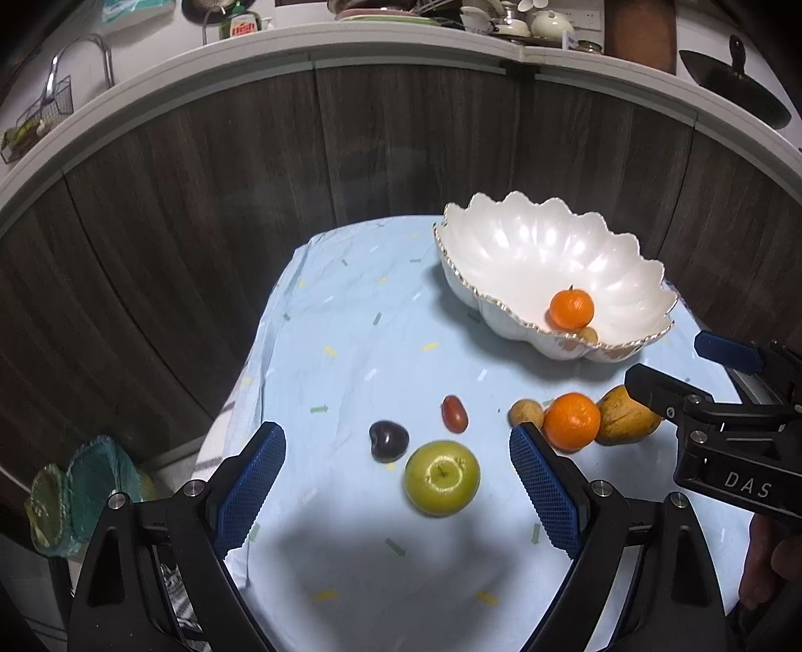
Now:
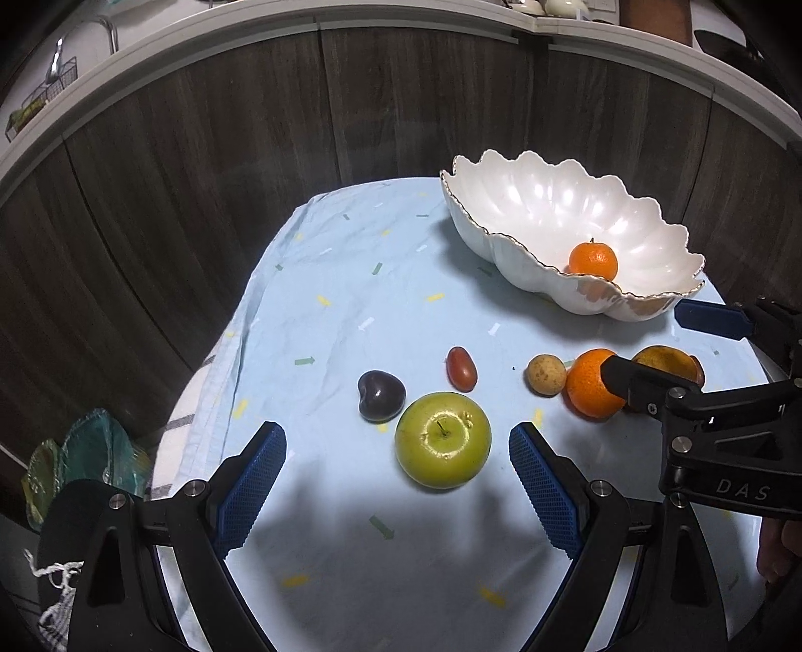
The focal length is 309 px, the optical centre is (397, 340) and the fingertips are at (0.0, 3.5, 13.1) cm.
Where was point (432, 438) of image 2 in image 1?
[434, 478]
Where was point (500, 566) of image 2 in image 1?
[492, 576]
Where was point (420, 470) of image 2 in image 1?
[425, 502]
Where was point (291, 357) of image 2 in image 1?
[306, 406]
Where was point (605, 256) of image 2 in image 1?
[583, 303]
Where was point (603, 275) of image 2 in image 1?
[580, 321]
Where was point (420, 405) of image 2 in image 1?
[423, 453]
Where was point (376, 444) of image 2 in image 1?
[386, 481]
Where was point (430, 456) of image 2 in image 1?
[433, 491]
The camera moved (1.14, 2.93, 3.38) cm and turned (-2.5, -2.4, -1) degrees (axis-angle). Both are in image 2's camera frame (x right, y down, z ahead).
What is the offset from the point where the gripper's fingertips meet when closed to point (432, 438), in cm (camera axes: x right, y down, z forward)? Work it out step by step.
Match in image 1: (434, 478)
Lens distortion: too large to triangulate
Estimated depth ≈ 13.3 cm
Right of the camera ≈ 1.6 cm
Down from the camera ≈ 4.4 cm
Offset = (right, down, depth) − fingertips = (1.6, 4.4, 13.3) − (0.0, 3.5, 13.1) = (1.6, 0.9, 0.2) cm
Would closing now pinch that exact spot? yes
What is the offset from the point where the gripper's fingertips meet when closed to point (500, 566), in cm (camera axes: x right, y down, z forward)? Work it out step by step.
Match in image 1: (492, 576)
Lens distortion: too large to triangulate
Estimated depth ≈ 12.0 cm
Right of the camera ≈ 5.3 cm
Down from the camera ≈ 11.6 cm
Offset = (right, down, depth) − fingertips = (5.3, 11.6, 12.0) − (0.0, 3.5, 13.1) = (5.3, 8.1, -1.1) cm
Would closing now pinch that exact spot? no
